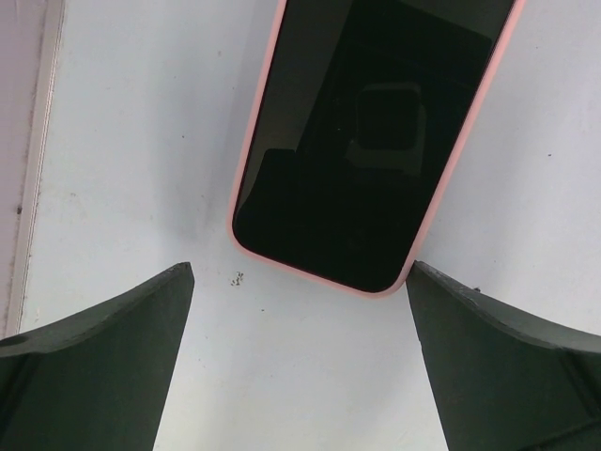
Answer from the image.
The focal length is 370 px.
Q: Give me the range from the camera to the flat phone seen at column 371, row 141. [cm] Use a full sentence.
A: In this image, the depth of the flat phone seen at column 371, row 141 is roughly 13.3 cm.
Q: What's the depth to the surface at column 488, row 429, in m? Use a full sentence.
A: Looking through the camera, the surface at column 488, row 429 is about 0.087 m away.
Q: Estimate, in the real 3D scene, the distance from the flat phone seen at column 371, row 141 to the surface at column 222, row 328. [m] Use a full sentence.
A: A straight line from the flat phone seen at column 371, row 141 to the surface at column 222, row 328 would be 0.108 m long.
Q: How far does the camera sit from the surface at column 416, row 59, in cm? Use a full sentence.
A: From where the picture was taken, the surface at column 416, row 59 is about 12.3 cm away.
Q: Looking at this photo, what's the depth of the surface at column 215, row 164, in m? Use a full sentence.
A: The estimated depth of the surface at column 215, row 164 from the camera is 0.151 m.
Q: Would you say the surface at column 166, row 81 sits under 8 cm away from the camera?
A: no
